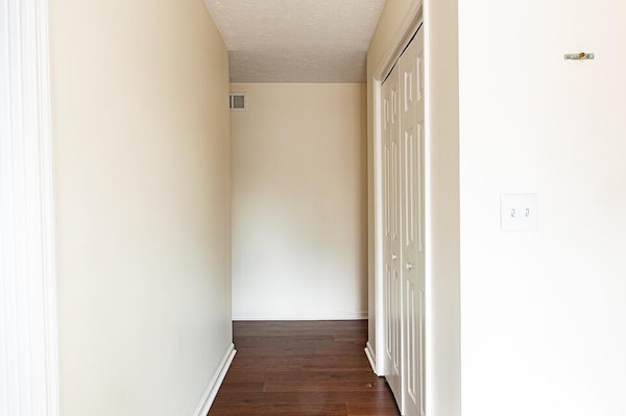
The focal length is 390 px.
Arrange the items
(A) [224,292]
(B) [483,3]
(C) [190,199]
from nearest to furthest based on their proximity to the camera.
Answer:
(B) [483,3]
(C) [190,199]
(A) [224,292]

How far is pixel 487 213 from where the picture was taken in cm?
128

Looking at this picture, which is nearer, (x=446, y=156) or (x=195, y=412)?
(x=446, y=156)

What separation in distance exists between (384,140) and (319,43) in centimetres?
100

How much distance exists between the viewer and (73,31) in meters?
1.05

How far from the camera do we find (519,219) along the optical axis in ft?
4.21

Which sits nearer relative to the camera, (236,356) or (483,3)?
(483,3)

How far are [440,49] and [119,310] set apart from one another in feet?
4.83

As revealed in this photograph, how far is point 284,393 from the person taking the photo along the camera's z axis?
256cm

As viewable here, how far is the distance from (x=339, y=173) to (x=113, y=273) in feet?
10.2

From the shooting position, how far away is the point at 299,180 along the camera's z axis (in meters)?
4.17

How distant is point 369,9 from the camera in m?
2.50

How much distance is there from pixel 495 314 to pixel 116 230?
1294 mm

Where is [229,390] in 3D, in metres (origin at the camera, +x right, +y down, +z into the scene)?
(-0.57, 1.23, 2.62)

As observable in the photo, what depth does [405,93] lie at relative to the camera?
211cm

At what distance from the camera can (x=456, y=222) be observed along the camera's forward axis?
131 centimetres

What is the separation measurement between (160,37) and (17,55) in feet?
2.99

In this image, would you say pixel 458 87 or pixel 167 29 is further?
pixel 167 29

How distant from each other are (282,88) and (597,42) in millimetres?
3205

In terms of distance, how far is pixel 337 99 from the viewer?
4.14 m

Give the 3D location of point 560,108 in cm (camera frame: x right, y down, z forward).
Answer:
(83, -33, 128)

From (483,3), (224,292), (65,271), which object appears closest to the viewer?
(65,271)

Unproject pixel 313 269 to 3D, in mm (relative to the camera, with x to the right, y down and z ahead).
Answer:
(7, 666, 4191)
